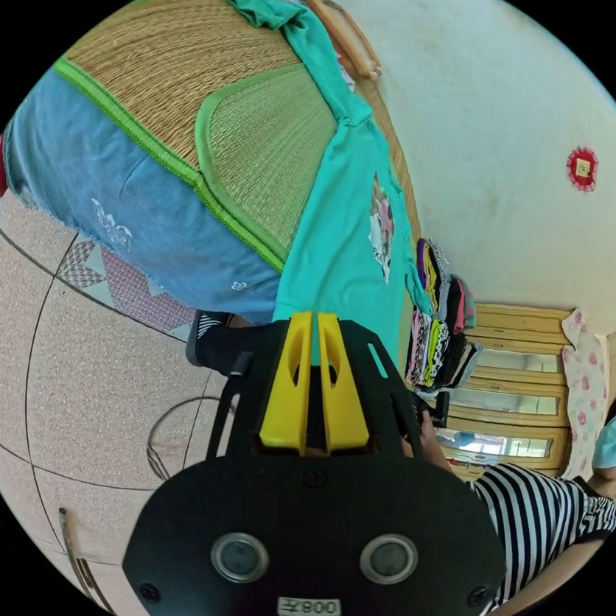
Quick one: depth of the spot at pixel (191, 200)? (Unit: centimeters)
21.0
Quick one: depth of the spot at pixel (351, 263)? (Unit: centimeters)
51.5
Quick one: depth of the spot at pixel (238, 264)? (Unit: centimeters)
31.8
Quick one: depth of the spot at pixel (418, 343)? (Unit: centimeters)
137.6
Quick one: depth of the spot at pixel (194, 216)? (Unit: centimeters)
22.9
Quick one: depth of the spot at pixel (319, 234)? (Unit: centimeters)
39.5
